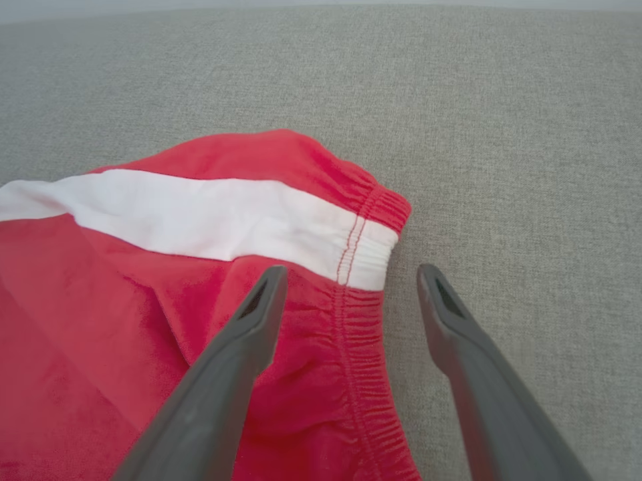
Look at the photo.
The estimated depth of the spot at 610,282 from the camera is 13.2 cm.
The spot at 580,87 lies at a distance from the spot at 608,130 of about 3.6 cm.
The scene depth at the spot at 580,87 is 17.9 cm.
